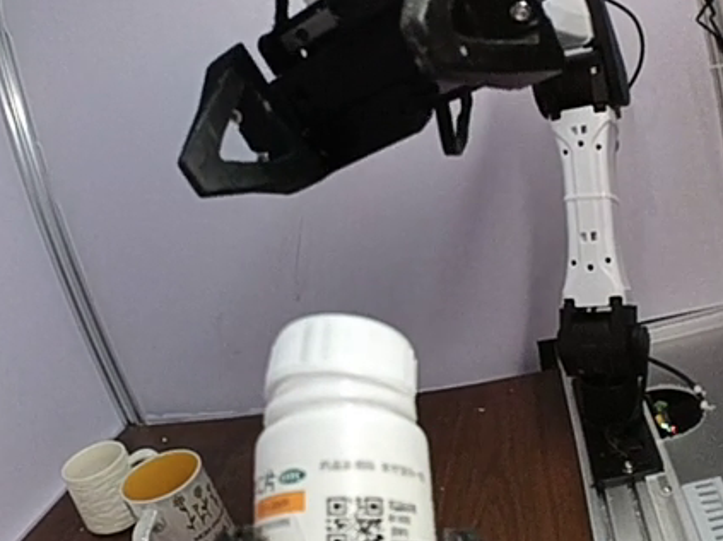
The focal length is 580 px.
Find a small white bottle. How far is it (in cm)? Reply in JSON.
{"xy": [344, 482], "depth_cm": 8.6}
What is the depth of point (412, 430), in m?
0.098
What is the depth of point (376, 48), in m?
0.208
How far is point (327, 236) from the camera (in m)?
0.795
